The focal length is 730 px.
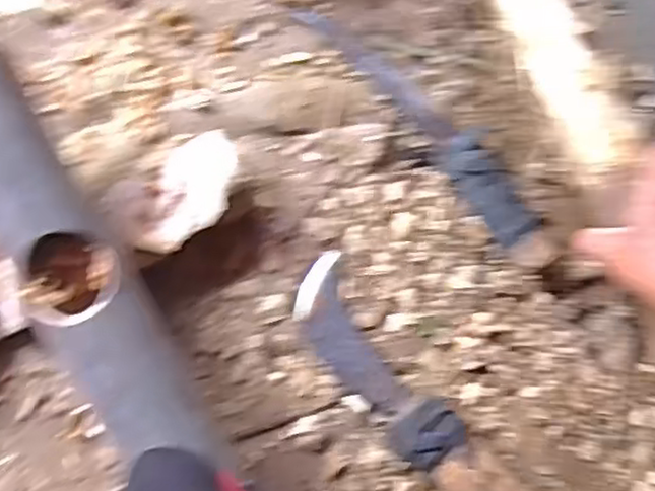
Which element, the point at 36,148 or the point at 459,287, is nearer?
the point at 36,148

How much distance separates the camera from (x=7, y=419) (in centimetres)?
59.0

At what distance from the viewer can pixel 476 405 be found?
59.6 cm

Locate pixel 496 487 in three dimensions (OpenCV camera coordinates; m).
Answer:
(0.126, 0.179, 0.553)

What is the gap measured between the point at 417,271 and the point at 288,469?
190 millimetres

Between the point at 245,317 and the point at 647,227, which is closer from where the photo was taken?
the point at 647,227

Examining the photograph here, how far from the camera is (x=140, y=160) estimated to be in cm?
61.6

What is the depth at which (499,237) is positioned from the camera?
23.08 inches

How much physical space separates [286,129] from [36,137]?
0.206 metres

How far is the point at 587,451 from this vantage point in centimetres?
59.6

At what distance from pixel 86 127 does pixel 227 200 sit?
0.492ft

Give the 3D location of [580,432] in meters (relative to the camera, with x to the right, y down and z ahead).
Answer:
(0.205, 0.150, 0.597)

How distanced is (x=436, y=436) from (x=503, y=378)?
0.276ft

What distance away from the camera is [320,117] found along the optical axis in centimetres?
61.5

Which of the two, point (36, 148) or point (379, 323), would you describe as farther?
point (379, 323)

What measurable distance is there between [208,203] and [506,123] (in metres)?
0.259

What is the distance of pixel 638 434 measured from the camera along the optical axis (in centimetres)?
59.7

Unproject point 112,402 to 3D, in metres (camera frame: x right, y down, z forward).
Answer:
(-0.140, 0.101, 0.484)

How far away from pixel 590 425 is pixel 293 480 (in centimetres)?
24.2

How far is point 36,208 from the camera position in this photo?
0.502 m

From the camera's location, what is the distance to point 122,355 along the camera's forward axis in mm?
490
